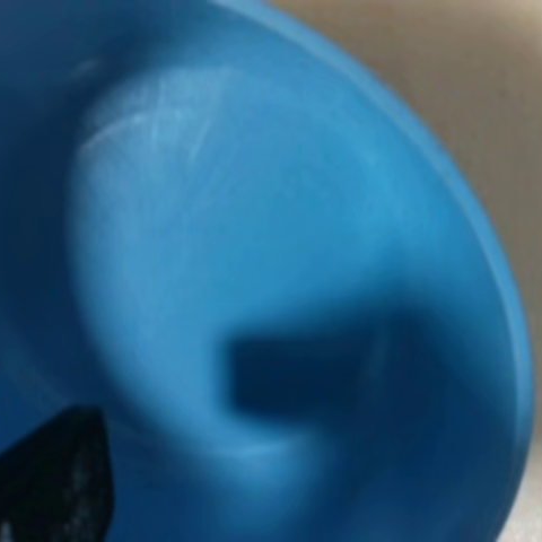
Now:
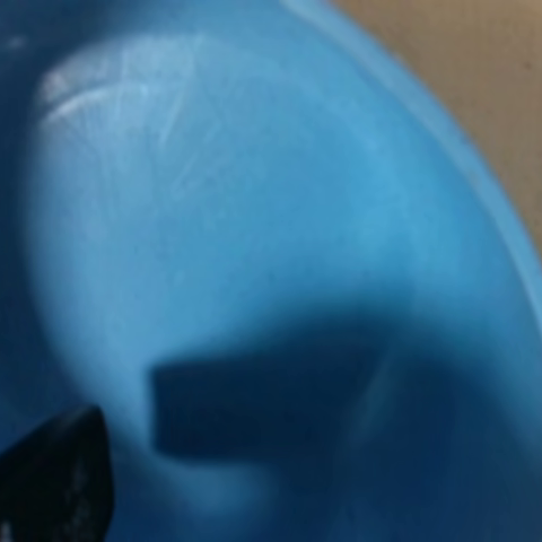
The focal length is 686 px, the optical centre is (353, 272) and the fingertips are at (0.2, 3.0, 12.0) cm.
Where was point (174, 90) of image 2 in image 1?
[201, 114]
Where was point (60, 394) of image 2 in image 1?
[96, 381]
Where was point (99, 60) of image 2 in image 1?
[140, 89]
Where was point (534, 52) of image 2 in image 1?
[508, 82]
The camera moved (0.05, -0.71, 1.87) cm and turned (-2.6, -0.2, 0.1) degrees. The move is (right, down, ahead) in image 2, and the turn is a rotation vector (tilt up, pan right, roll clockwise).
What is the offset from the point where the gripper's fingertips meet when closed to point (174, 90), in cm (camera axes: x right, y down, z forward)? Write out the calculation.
Same point in image 1: (201, 114)
Lens distortion: small
With the camera's turn undone = (201, 114) rotated by (2.6, 0.2, -0.1) degrees = (201, 81)
Parallax in x = 201 - 174 = 27 px
Pixels from centre = 201 - 353 = -152 px
Depth = (focal length × move right - pixels from centre × move ahead) / parallax = (686 × 0.05 - (-152) × 1.87) / 27 = (34.3 - (-284.24)) / 27 = 318.54 / 27 = 11.8 cm
Right of the camera = (x - centre x) × depth / focal length = (174 - 353) × 11.8 / 686 = -3.1 cm
Down from the camera = (y - centre y) × depth / focal length = (90 - 272) × 11.8 / 686 = -3.1 cm
From the fingertips = (right, down, depth) - fingertips = (-3.1, -3.1, 11.8) - (0.2, 3.0, 12.0) = (-3.3, -6.1, -0.2) cm
Between the fingers? no
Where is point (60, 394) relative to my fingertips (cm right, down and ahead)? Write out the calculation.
Same point in image 1: (96, 381)
Lens distortion: small
With the camera's turn undone = (96, 381) rotated by (2.6, 0.2, -0.1) degrees = (100, 350)
Parallax in y = 350 - 394 = -44 px
Pixels from centre = 350 - 272 = 78 px
Depth = (focal length × move down - pixels from centre × move ahead) / parallax = (686 × (-0.71) - 78 × 1.87) / (-44) = (-487.06 - 145.86) / (-44) = -632.92 / (-44) = 14.4 cm
Right of the camera = (x - centre x) × depth / focal length = (60 - 353) × 14.4 / 686 = -6.2 cm
Down from the camera = (y - centre y) × depth / focal length = (394 - 272) × 14.4 / 686 = 2.6 cm
From the fingertips = (right, down, depth) - fingertips = (-6.2, 2.6, 14.4) - (0.2, 3.0, 12.0) = (-6.4, -0.4, 2.4) cm
Between the fingers? no
